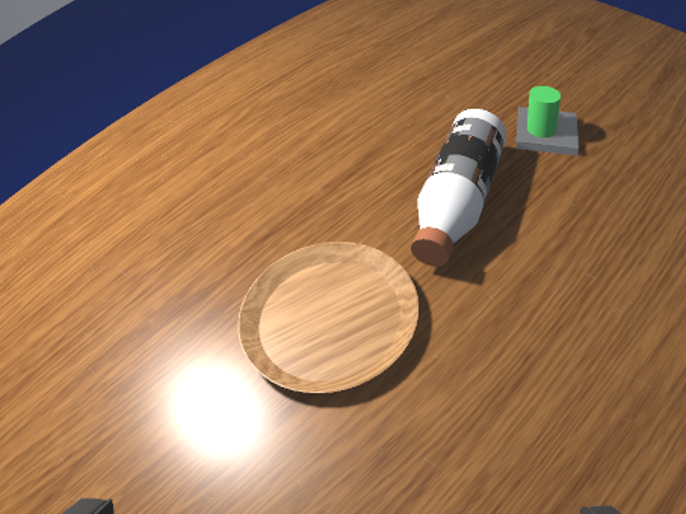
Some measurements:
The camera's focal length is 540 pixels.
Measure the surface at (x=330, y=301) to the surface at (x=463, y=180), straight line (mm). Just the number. 141
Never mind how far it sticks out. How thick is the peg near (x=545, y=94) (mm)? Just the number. 31
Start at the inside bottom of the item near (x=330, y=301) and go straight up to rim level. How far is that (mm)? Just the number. 10
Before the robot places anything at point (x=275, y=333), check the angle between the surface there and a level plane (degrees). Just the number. 0
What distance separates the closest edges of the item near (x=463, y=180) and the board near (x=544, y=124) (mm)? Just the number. 21
